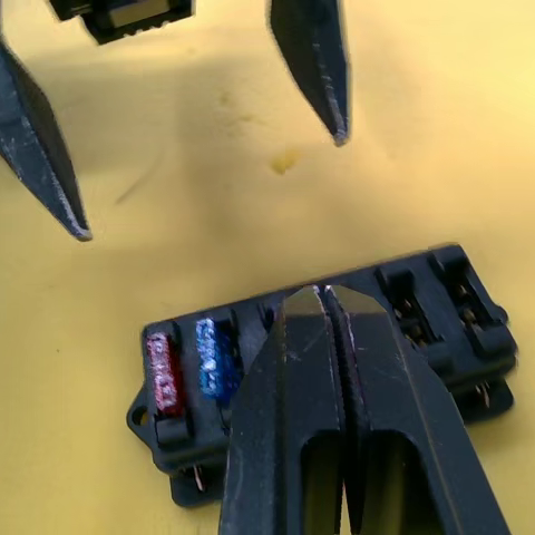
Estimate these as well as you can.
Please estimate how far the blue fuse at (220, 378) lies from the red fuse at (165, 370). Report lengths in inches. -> It comes to 0.6 in.
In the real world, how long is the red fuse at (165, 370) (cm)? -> Roughly 2.2 cm at its longest.
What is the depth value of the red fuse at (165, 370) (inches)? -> Around 4.2 in.
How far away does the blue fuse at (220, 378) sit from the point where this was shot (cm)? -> 10.3 cm or so.
